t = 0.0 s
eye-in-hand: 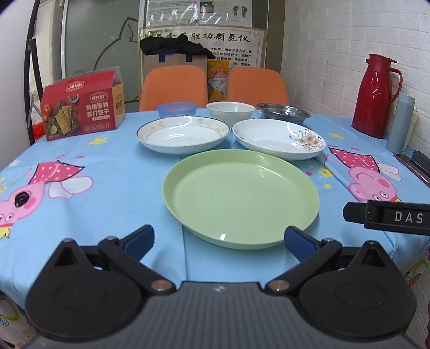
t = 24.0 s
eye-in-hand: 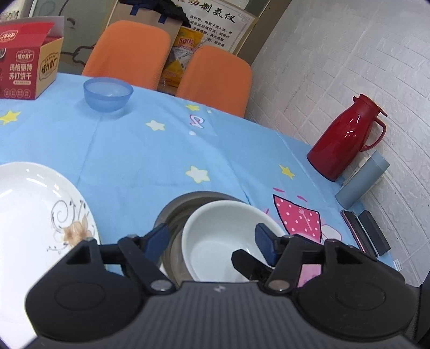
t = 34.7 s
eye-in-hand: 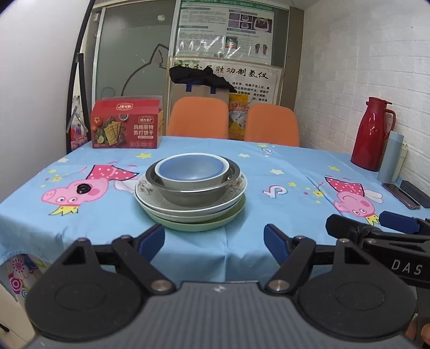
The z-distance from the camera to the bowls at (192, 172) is 355 millimeters.
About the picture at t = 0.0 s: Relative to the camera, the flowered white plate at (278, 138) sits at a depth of 415 millimeters.
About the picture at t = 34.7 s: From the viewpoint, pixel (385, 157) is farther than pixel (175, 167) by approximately 187 millimeters.
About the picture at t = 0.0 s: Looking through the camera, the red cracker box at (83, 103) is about 385 millimeters away.
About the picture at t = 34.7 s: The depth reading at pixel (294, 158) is 638 millimeters.
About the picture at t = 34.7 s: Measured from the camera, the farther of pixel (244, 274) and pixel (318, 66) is pixel (318, 66).
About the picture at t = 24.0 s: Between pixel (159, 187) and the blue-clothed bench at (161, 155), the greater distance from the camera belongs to the blue-clothed bench at (161, 155).
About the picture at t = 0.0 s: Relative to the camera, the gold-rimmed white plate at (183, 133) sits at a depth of 408 millimeters.
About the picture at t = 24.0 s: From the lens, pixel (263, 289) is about 59 millimeters away.
